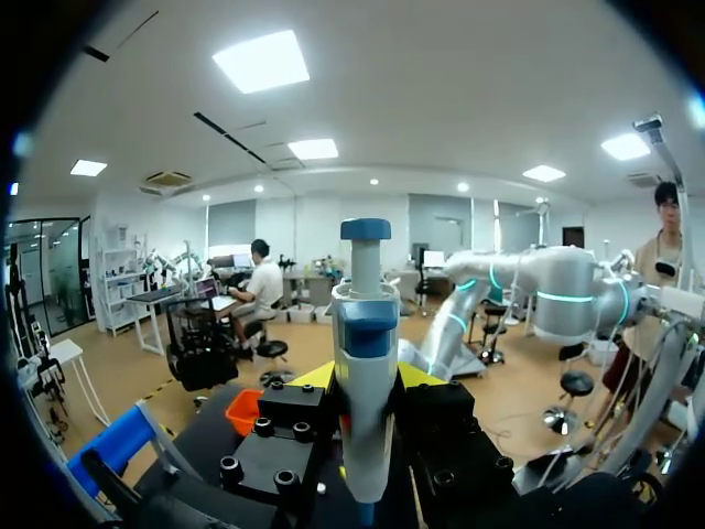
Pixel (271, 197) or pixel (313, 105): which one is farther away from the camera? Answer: Pixel (271, 197)
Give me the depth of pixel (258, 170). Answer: 3.5 metres
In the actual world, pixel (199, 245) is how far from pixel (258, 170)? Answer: 3.4 metres
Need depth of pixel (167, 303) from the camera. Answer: 1.3 metres
